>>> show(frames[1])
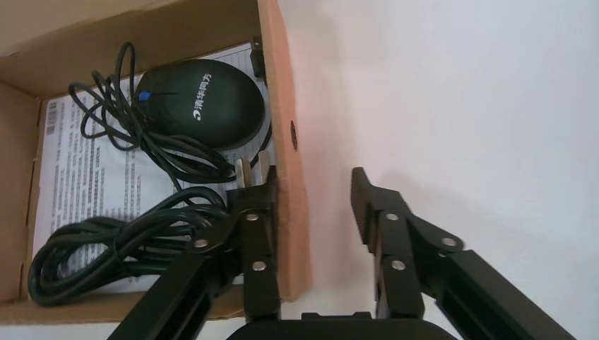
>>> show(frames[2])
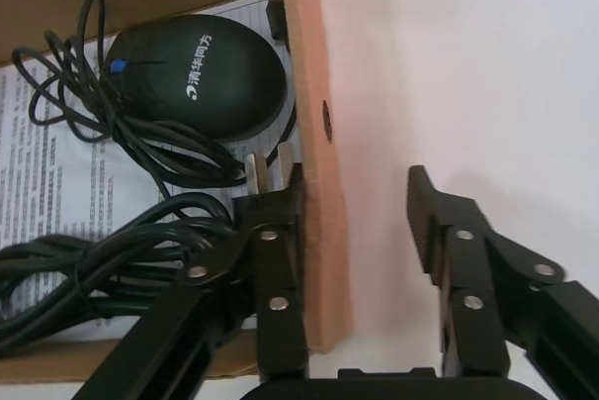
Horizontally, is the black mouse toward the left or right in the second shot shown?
left

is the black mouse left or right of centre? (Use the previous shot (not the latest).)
left

